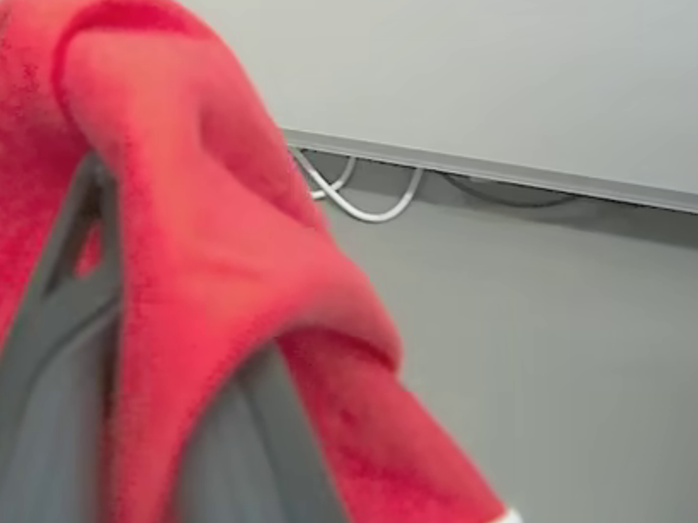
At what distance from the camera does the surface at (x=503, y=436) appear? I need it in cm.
68.4 cm.
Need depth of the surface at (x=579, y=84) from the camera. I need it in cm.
69.5 cm.
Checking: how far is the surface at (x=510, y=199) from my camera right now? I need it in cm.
85.3 cm.
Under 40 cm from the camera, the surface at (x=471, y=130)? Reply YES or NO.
NO.
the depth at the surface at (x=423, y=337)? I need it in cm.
73.8 cm.
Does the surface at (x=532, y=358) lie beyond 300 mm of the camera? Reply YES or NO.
YES.
